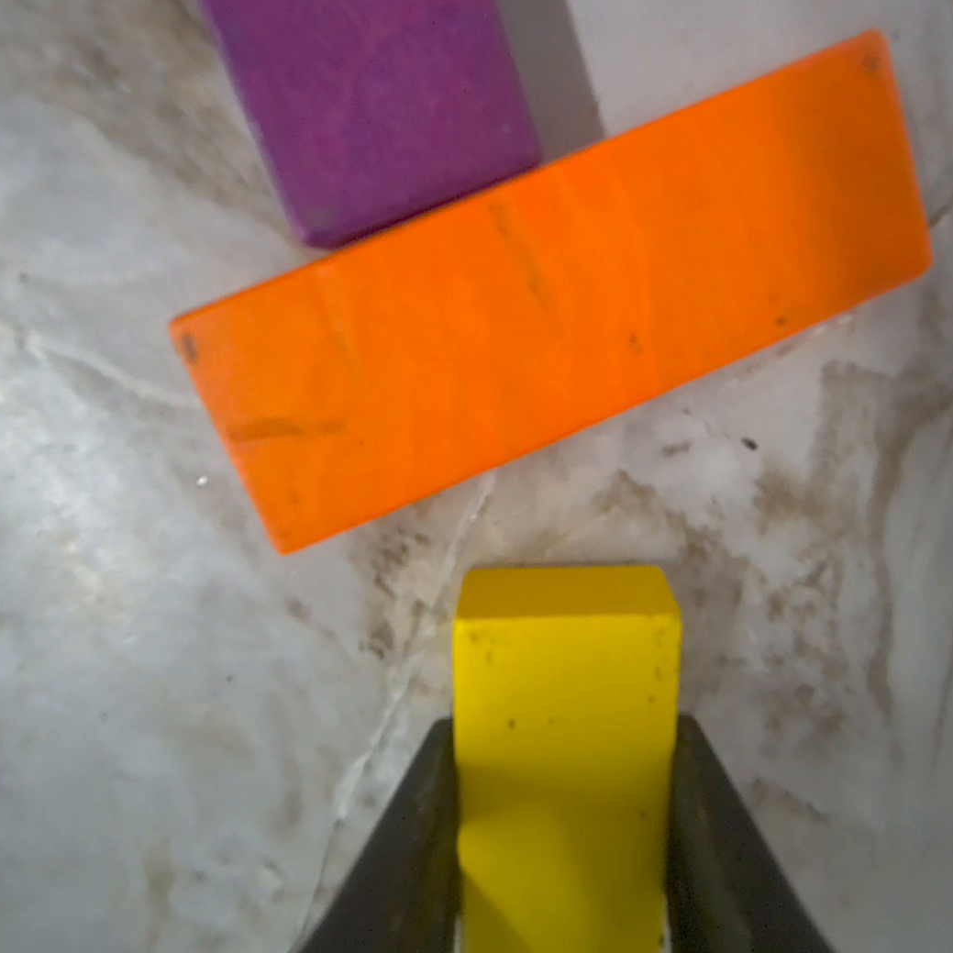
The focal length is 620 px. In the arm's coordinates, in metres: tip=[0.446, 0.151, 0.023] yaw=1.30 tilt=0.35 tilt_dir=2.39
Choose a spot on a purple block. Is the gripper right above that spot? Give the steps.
Purple block: at (343, 43)
Where the gripper would land: (569, 750)
Offset right in the picture ≈ -0.027 m
Offset up in the picture ≈ 0.088 m
Picture right, in the arm's axes = (cos(yaw), sin(yaw)) = (cos(1.30), sin(1.30)) = (0.267, 0.964)
Picture up, in the arm's axes = (-sin(yaw), cos(yaw)) = (-0.964, 0.267)
Move = offset right × picture right + offset up × picture up = -0.027 × (0.267, 0.964) + 0.088 × (-0.964, 0.267) = (-0.092, -0.003) m
Target = tip + move = (0.446, 0.151) + (-0.092, -0.003) = (0.354, 0.148) m
Distance to move = √((-0.092)² + (-0.003)²) = 0.092 m
Lined up (within 0.02 m)? 0.092 ≥ 0.02, so no
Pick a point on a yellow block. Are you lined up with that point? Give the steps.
Yellow block: at (567, 645)
Where the gripper would land: (569, 750)
Offset right in the picture ≈ -0.002 m
Offset up in the picture ≈ 0.022 m
Picture right, in the arm's axes = (cos(yaw), sin(yaw)) = (cos(1.30), sin(1.30)) = (0.267, 0.964)
Picture up, in the arm's axes = (-sin(yaw), cos(yaw)) = (-0.964, 0.267)
Move = offset right × picture right + offset up × picture up = -0.002 × (0.267, 0.964) + 0.022 × (-0.964, 0.267) = (-0.022, 0.004) m
Target = tip + move = (0.446, 0.151) + (-0.022, 0.004) = (0.424, 0.155) m
Distance to move = √((-0.022)² + 0.004²) = 0.022 m
Lined up (within 0.02 m)? 0.022 ≥ 0.02, so no
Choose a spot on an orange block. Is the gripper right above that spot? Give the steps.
Orange block: at (545, 293)
Where the gripper would land: (569, 750)
Offset right in the picture ≈ -0.006 m
Offset up in the picture ≈ 0.065 m
Picture right, in the arm's axes = (cos(yaw), sin(yaw)) = (cos(1.30), sin(1.30)) = (0.267, 0.964)
Picture up, in the arm's axes = (-sin(yaw), cos(yaw)) = (-0.964, 0.267)
Move = offset right × picture right + offset up × picture up = -0.006 × (0.267, 0.964) + 0.065 × (-0.964, 0.267) = (-0.064, 0.012) m
Target = tip + move = (0.446, 0.151) + (-0.064, 0.012) = (0.382, 0.163) m
Distance to move = √((-0.064)² + 0.012²) = 0.065 m
Lined up (within 0.02 m)? 0.065 ≥ 0.02, so no
